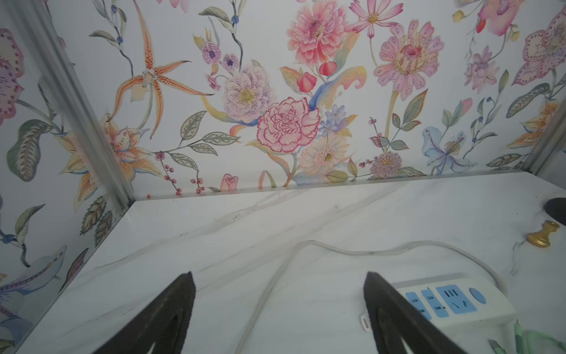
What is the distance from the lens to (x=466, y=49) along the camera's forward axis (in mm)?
448

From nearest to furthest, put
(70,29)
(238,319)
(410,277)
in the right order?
(238,319), (410,277), (70,29)

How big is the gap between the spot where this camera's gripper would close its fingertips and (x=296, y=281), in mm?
258

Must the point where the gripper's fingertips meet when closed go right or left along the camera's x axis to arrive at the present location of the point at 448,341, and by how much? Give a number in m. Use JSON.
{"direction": "right", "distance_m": 0.049}

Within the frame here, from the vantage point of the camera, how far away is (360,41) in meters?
0.42

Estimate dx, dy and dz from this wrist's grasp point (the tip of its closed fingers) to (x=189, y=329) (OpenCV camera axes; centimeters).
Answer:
(-12.4, 15.1, 17.8)

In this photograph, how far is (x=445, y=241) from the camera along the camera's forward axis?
38.1 cm

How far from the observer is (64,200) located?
39.2cm

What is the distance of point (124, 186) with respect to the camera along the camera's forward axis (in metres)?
0.51

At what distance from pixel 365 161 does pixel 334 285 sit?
0.33 meters

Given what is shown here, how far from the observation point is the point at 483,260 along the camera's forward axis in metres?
0.35

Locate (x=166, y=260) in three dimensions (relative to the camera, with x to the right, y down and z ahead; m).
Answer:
(-0.208, 0.149, 0.362)

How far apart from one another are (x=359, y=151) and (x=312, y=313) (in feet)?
1.24

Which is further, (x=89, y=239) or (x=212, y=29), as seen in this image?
(x=89, y=239)

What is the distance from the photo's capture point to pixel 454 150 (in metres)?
0.57

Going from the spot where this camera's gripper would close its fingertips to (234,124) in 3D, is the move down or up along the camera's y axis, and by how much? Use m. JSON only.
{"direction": "up", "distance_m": 0.156}

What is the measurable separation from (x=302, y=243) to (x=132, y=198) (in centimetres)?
46.9

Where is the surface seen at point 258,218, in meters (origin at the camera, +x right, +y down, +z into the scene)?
(-0.049, 0.094, 0.439)

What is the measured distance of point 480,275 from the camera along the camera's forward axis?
32.6cm

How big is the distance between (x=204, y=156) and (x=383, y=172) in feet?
1.60

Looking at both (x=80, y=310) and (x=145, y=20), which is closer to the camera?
(x=80, y=310)

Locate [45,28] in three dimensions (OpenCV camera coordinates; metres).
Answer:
(-0.409, -0.235, 0.345)

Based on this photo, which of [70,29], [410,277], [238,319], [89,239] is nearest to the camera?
[238,319]

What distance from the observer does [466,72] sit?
0.47 metres

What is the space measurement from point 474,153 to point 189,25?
0.80 meters

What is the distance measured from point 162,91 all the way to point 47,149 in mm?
224
